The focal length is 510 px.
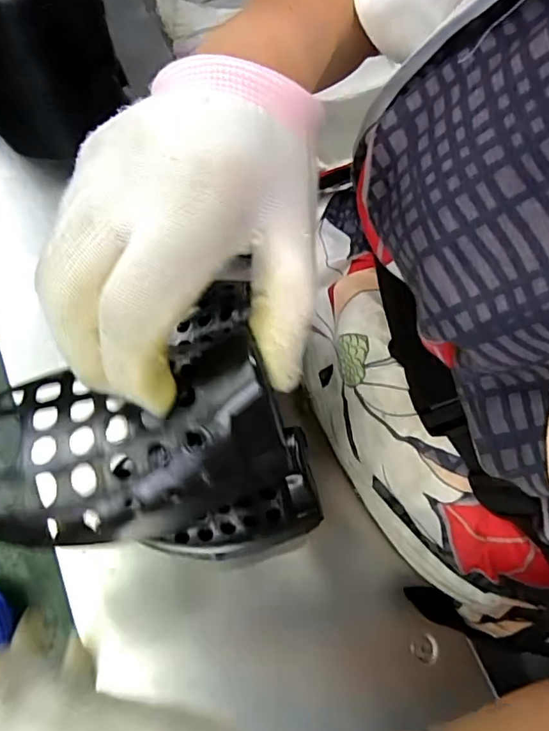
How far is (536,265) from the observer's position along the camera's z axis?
6.98 inches

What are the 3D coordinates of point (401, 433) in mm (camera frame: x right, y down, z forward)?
(70, 36, 301)

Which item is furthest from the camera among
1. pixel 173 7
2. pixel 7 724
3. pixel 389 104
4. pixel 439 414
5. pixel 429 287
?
pixel 173 7

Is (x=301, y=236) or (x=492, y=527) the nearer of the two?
(x=301, y=236)

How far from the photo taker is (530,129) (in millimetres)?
165

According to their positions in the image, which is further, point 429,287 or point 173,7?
point 173,7

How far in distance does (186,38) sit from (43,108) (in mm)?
368

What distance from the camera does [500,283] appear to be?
0.19 meters

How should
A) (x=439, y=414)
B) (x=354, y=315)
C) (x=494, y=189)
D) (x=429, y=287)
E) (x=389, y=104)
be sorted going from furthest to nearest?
(x=354, y=315), (x=439, y=414), (x=389, y=104), (x=429, y=287), (x=494, y=189)

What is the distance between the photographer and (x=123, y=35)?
0.48 m

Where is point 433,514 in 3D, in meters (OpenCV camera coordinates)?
(0.089, 0.083, 0.310)

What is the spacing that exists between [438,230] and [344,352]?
0.457ft

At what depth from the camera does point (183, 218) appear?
137 mm

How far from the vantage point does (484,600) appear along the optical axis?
344 millimetres

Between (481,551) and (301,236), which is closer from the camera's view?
(301,236)

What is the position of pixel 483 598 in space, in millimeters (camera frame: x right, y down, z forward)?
(127, 142, 344)

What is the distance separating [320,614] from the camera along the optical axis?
1.215 feet

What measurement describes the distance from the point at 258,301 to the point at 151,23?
0.50 metres

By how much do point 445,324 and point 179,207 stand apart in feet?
0.38

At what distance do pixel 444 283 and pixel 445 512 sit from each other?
15.5cm

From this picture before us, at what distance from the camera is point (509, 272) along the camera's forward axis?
183 mm

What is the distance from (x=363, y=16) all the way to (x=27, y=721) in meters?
0.33

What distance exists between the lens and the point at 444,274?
0.20 meters
